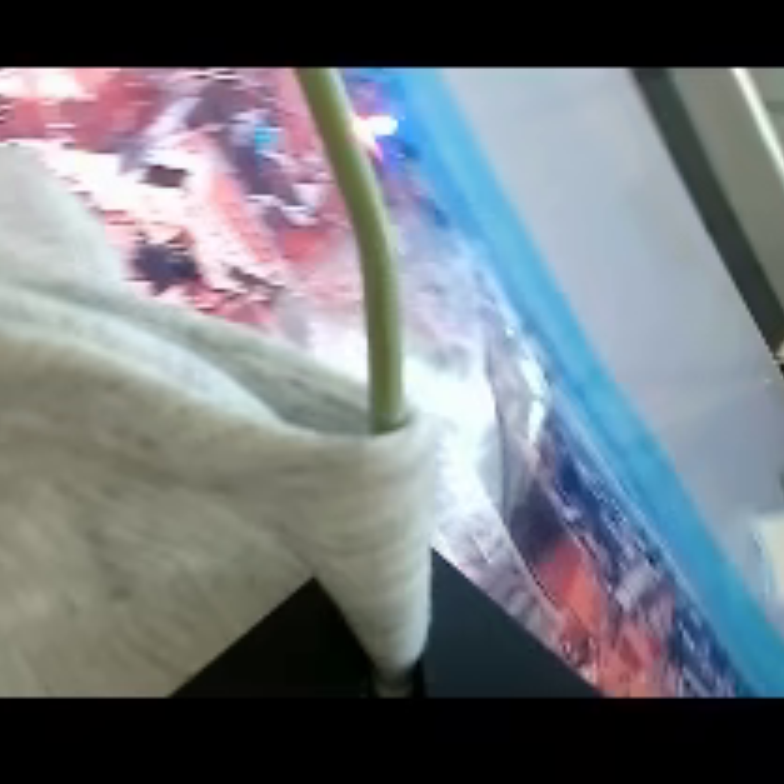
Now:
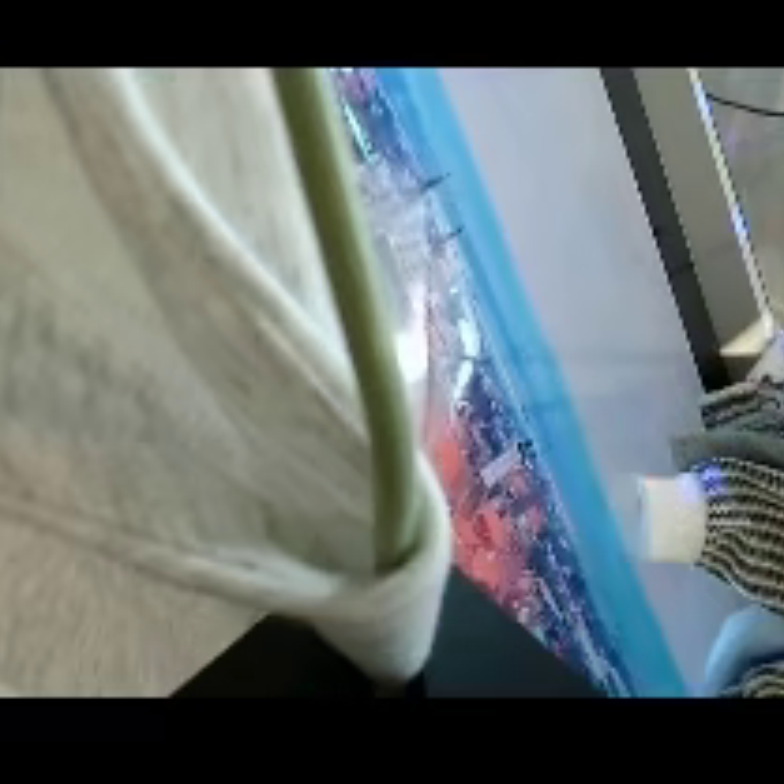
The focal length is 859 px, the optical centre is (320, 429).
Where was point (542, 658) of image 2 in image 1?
on the gripper
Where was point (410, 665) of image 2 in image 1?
moved
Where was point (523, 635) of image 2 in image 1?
on the gripper
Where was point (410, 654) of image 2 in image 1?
moved
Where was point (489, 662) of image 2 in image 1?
on the gripper
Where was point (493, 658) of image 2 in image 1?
on the gripper
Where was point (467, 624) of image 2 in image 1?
on the gripper
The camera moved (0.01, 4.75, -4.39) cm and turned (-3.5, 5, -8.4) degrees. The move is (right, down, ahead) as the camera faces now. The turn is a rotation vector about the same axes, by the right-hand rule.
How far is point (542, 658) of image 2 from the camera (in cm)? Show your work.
Match in image 1: it moves with the camera, so can't triangulate
Depth ≈ 11.5 cm
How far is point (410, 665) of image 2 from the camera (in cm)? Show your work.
Match in image 1: it moved, so can't triangulate
Depth ≈ 12.1 cm
